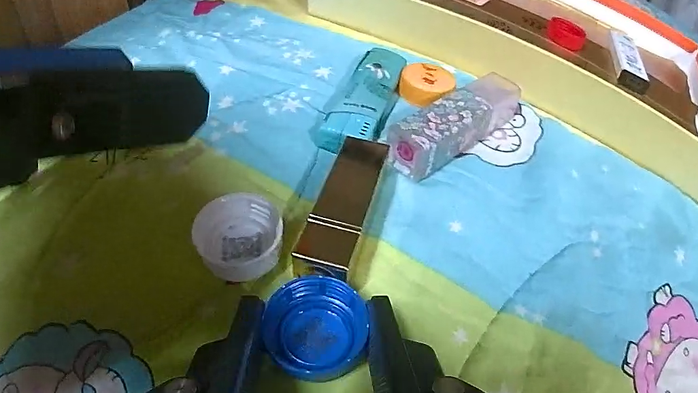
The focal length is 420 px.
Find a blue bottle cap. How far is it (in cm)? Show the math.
Position in the image: (314, 334)
Opposite edges: (315, 274), (315, 381)
Apparent size = 381 − 274 = 107 px
Real size ≈ 3.1 cm
Distance = focal length × real size ÷ apparent size = 420 × 3.1 ÷ 107 = 12.2 cm
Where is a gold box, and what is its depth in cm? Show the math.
Position in the image: (343, 207)
Opposite edges: (317, 197), (366, 214)
Apparent size = √((366 − 317)² + (214 − 197)²) = 52 px
Real size ≈ 1.7 cm
Distance = focal length × real size ÷ apparent size = 420 × 1.7 ÷ 52 = 13.7 cm
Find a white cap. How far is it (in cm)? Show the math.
Position in the image: (238, 236)
Opposite edges: (237, 192), (237, 283)
Apparent size = 283 − 192 = 91 px
Real size ≈ 3.2 cm
Distance = focal length × real size ÷ apparent size = 420 × 3.2 ÷ 91 = 14.8 cm
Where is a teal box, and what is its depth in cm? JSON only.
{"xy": [360, 108], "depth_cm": 18.5}
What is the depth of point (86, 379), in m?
0.11
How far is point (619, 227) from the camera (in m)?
0.15
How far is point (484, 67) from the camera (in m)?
0.22
